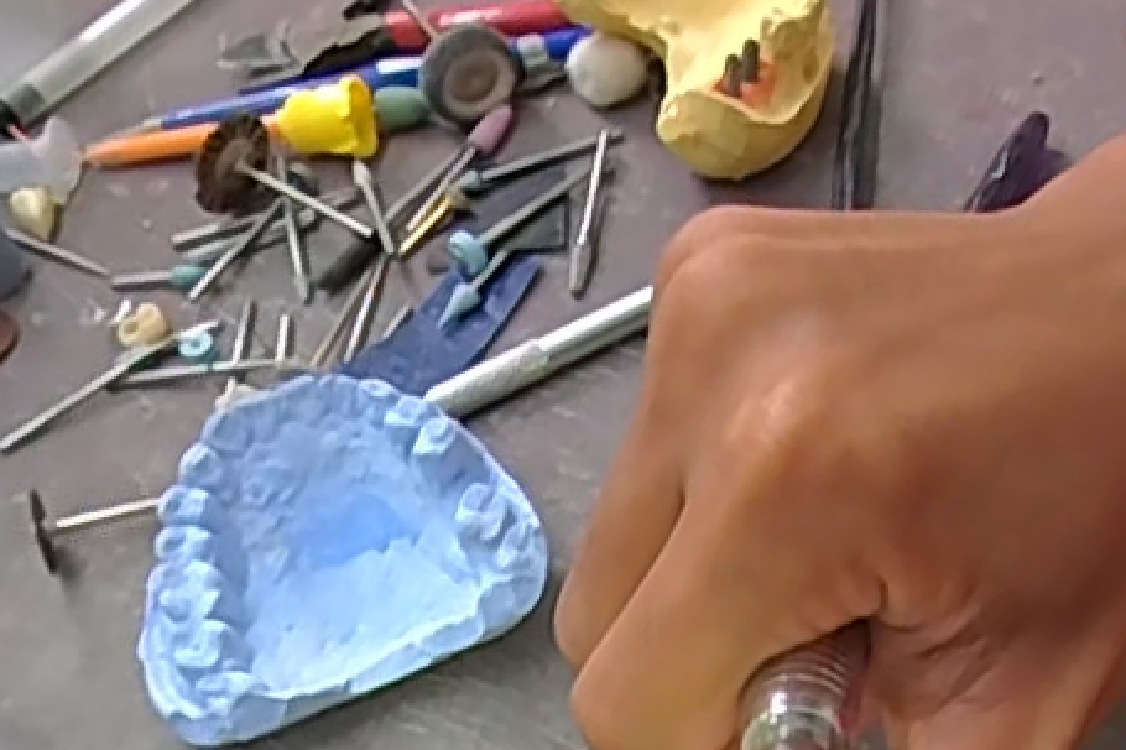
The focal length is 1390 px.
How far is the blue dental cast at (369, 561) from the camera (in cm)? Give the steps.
Endpoints: (137, 659), (529, 499)
Real size ≈ 7.7 cm
Apparent size = sqrt((529 - 137)^2 + (659 - 499)^2) = 423 px
Depth = focal length * real size / apparent size = 1390 * 7.7 / 423 = 25.3 cm
